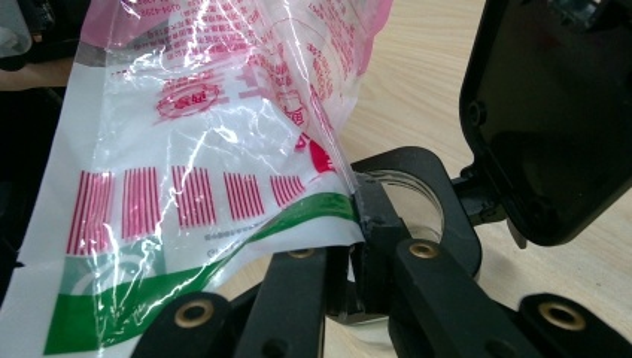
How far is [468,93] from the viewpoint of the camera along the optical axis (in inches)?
5.27

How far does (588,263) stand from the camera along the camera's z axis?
0.17 meters

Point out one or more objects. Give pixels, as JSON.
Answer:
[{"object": "small clear jar", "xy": [416, 196]}]

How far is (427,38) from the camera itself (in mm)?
335

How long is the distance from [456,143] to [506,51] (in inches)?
5.80

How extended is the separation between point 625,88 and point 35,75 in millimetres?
233

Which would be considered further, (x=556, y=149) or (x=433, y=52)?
(x=433, y=52)

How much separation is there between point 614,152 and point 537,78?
3.2 cm

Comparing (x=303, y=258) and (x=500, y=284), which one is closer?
(x=303, y=258)

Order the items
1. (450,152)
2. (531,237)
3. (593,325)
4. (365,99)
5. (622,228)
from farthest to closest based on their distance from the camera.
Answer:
(365,99) → (450,152) → (622,228) → (531,237) → (593,325)

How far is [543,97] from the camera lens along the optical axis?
9.4cm

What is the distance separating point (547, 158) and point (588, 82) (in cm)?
2.6

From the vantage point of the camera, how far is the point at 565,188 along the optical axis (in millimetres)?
90

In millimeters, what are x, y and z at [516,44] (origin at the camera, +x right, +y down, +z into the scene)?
(63, -43, 101)

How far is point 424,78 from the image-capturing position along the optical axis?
0.989 feet

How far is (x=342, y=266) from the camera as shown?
78 mm

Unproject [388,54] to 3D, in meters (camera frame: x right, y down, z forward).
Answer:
(0.077, -0.131, 0.341)

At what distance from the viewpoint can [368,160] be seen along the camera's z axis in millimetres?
162
